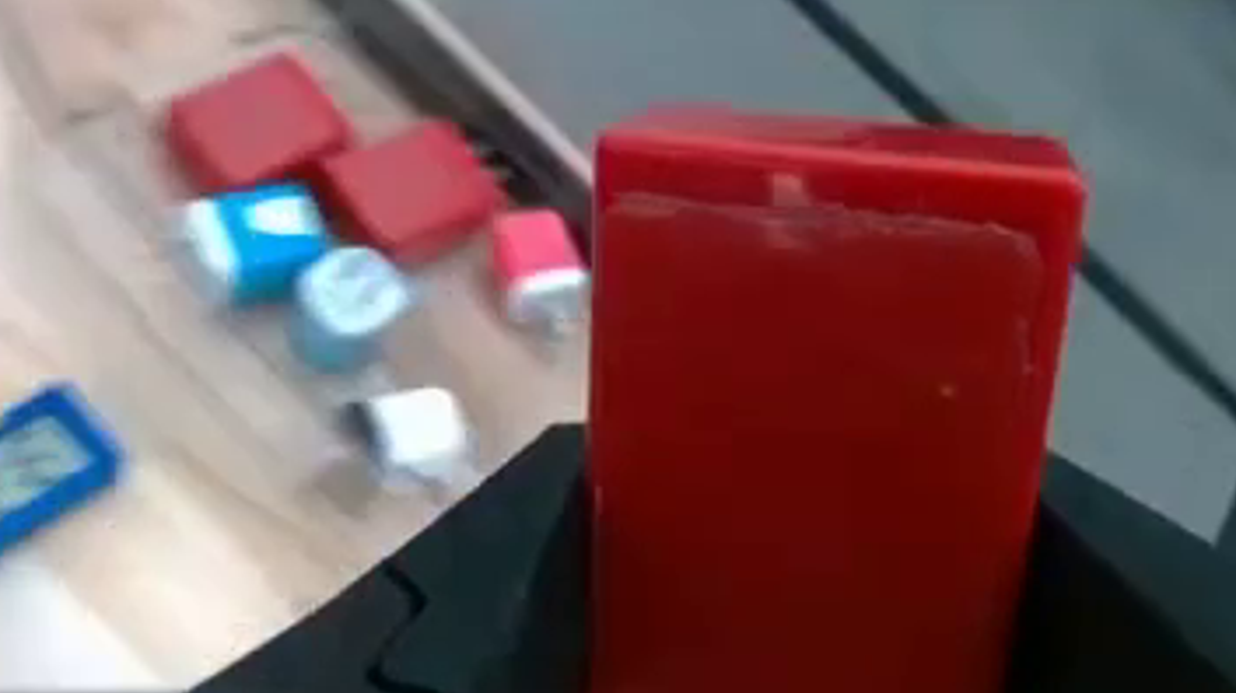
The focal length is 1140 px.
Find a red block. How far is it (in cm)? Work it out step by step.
Pixel: (835, 257)
Opposite edges: (593, 475), (1032, 519)
Size in the image = √((1032 − 593)² + (519 − 475)²) = 441 px
True size ≈ 3.4 cm
Depth = focal length × true size ÷ size in the image = 1140 × 3.4 ÷ 441 = 8.8 cm
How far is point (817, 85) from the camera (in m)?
2.030
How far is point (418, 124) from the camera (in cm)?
48.9
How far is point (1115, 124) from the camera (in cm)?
235.3
